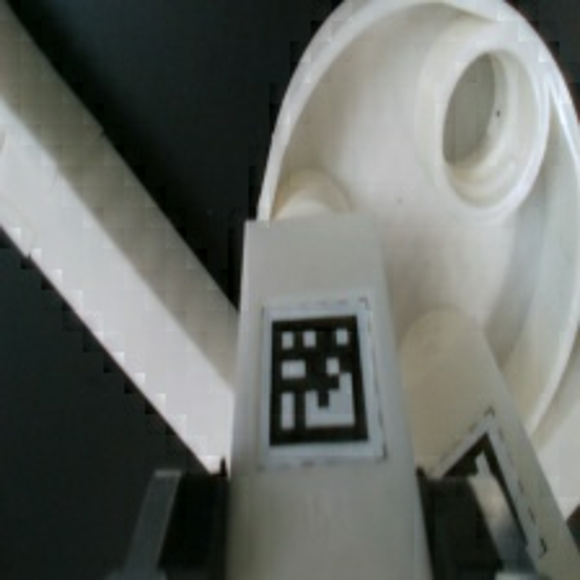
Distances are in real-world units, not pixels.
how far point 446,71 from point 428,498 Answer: 8.2 centimetres
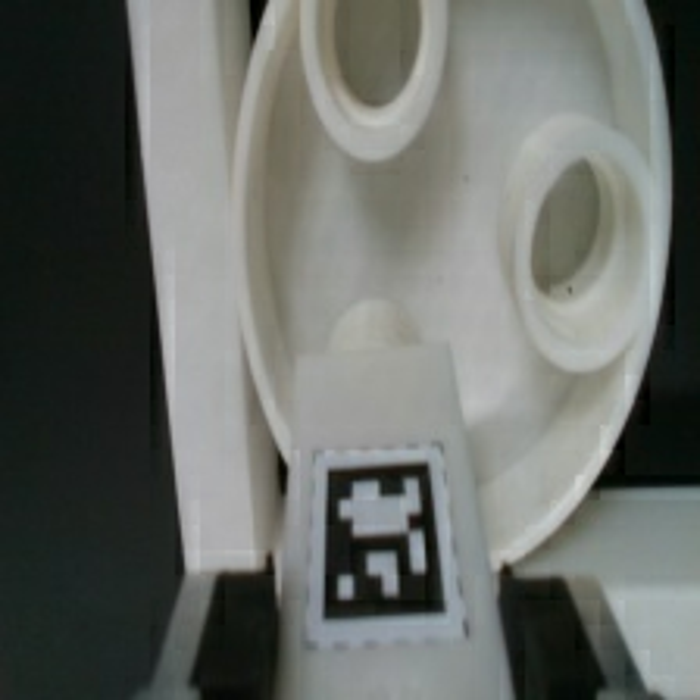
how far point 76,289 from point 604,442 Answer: 15.5 centimetres
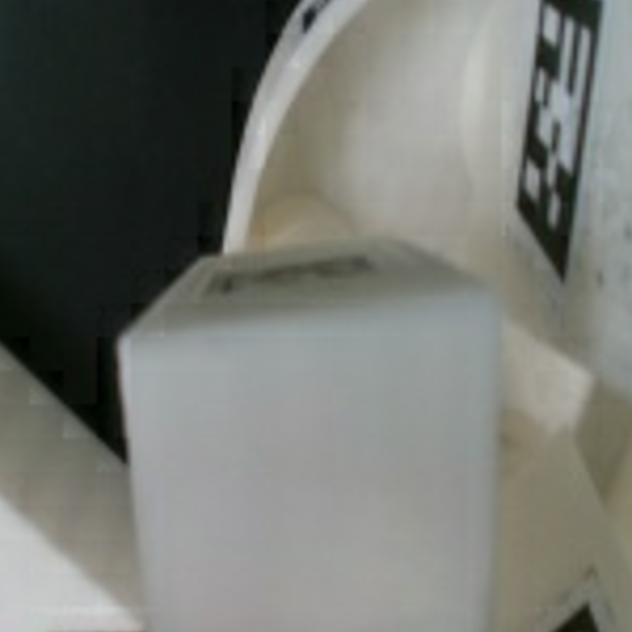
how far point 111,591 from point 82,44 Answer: 7.1 centimetres
